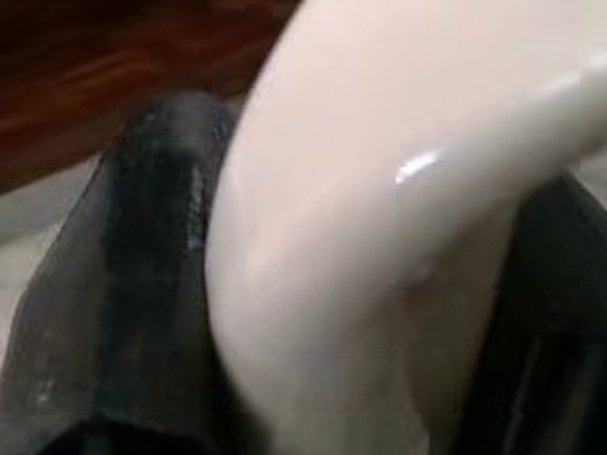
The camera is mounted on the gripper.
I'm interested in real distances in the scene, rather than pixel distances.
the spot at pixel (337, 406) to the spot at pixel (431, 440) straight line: 1.3 cm
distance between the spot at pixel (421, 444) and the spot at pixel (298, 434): 1.2 cm
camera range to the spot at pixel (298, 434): 6.3 cm
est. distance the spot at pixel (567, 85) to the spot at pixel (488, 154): 0.8 cm
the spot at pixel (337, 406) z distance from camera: 6.1 cm
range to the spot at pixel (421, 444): 6.9 cm
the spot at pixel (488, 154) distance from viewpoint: 6.5 cm
